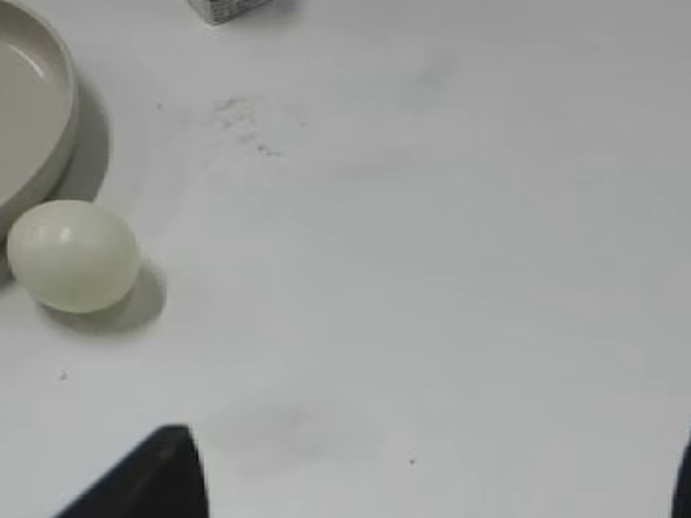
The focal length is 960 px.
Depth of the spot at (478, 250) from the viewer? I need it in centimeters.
Around 42.4 centimeters
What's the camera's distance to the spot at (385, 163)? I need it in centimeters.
Around 46.4 centimeters
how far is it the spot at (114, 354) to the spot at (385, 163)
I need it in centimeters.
Around 15.1 centimeters
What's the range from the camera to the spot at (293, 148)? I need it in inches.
Around 18.8 inches
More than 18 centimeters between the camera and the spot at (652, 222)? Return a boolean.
True
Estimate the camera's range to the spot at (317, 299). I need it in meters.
Around 0.418 meters
